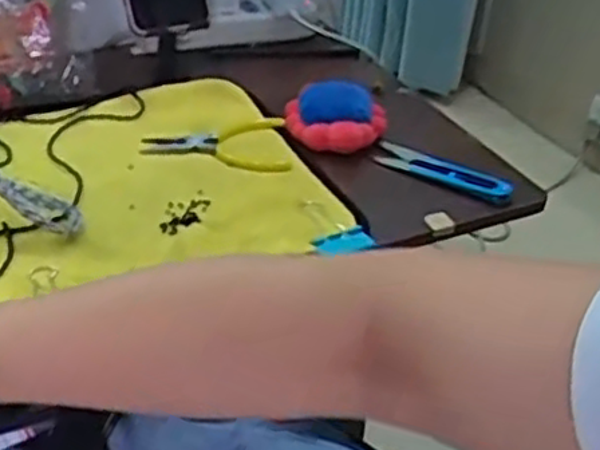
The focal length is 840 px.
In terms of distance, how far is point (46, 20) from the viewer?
688 millimetres

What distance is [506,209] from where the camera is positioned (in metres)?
0.620

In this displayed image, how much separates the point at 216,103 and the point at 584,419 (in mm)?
500

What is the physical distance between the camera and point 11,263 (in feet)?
1.786

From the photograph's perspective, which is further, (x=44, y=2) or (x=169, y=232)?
(x=44, y=2)

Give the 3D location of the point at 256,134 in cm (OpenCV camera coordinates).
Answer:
(-3.5, -7.3, 68.1)

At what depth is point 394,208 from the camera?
61.9 centimetres

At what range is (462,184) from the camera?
25.25 inches

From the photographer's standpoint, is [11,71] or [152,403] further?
[11,71]

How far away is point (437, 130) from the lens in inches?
27.85

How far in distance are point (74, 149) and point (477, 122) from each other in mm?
1623

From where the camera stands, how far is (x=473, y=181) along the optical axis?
64.4 cm

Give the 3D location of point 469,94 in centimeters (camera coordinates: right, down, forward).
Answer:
(39.6, -30.6, 198.5)

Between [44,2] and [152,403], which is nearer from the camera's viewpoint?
[152,403]

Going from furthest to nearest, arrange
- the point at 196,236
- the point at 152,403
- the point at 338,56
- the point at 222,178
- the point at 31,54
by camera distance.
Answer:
1. the point at 338,56
2. the point at 31,54
3. the point at 222,178
4. the point at 196,236
5. the point at 152,403

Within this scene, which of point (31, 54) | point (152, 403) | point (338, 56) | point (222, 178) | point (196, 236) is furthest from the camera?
point (338, 56)

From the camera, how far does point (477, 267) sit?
1.089ft

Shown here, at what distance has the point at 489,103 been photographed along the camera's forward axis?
6.706 feet

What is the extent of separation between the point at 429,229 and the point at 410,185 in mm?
53

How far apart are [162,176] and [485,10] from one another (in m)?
1.109

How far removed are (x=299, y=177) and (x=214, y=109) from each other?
124mm

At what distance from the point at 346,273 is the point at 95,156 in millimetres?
349

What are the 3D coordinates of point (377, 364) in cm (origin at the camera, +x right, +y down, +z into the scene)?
(3.2, 5.8, 35.0)
